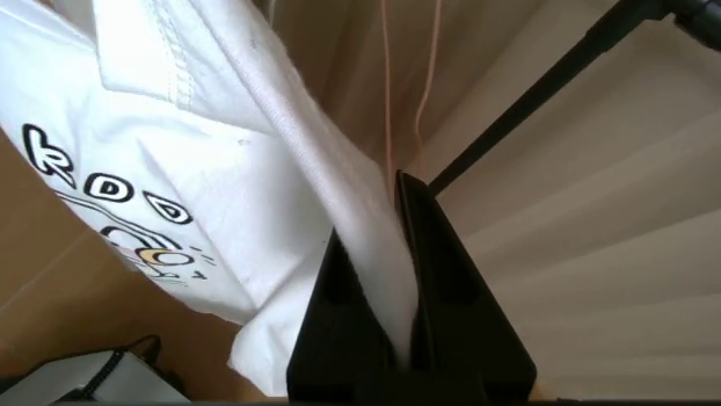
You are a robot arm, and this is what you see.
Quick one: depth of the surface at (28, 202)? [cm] The camera is 104.4 cm from the surface at (28, 202).
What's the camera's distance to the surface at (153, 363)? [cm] Close to 83.9 cm.
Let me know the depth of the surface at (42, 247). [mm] About 1015 mm.
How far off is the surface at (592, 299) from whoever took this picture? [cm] 84.1 cm from the camera.
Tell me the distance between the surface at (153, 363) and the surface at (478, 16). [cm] Just about 95.2 cm.
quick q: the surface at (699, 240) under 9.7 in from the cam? no
